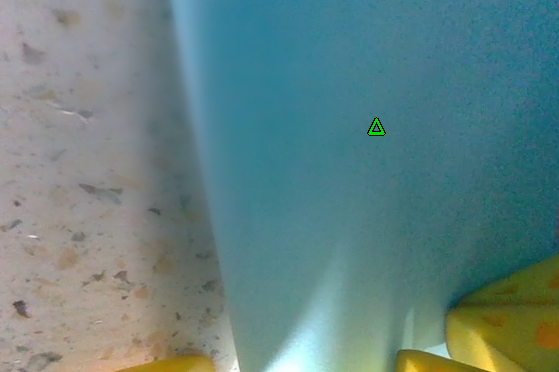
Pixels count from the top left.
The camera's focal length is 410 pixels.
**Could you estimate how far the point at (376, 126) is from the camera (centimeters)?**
7.9

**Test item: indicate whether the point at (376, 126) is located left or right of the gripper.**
right

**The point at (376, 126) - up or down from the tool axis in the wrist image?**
up

